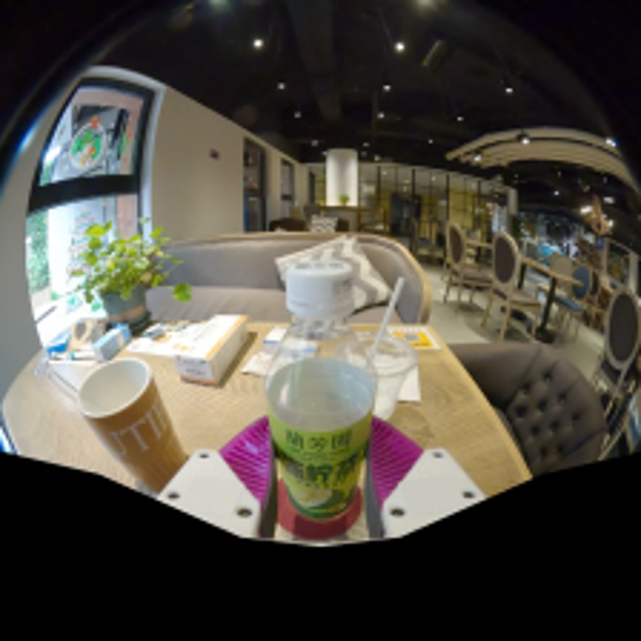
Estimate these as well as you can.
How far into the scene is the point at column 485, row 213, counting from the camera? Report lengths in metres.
~4.904m
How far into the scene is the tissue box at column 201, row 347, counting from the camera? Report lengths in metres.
~0.363m
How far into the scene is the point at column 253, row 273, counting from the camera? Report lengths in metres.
~1.455m
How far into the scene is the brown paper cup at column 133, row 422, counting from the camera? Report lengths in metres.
~0.138m
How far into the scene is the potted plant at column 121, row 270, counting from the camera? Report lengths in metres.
~0.427m
